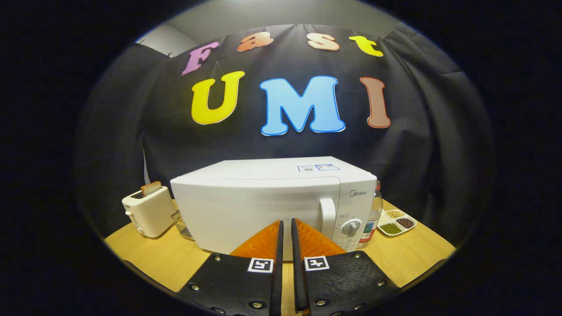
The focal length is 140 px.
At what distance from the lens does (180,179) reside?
0.227m

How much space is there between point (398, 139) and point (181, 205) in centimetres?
84.4

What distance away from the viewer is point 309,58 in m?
0.504

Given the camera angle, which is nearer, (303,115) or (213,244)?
(213,244)

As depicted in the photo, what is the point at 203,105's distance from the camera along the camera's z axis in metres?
0.569

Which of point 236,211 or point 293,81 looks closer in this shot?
point 236,211

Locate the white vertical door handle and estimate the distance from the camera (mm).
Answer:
(327,218), 191 mm

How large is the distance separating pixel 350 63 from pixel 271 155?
656mm

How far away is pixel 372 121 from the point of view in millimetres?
525

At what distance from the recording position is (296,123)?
1.811 ft

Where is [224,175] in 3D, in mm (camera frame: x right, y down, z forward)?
(-114, 26, 255)

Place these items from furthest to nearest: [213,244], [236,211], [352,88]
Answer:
[352,88]
[213,244]
[236,211]

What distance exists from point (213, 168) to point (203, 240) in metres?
0.212

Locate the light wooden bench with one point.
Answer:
(162, 259)

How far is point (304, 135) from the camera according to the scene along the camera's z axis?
1.837 feet

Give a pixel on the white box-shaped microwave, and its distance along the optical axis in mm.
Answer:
(272, 202), 216 mm

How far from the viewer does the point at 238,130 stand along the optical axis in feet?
1.905

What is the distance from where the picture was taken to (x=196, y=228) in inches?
9.58

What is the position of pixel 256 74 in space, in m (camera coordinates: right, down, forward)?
(-0.131, -0.477, 0.542)

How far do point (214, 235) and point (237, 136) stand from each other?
464 mm
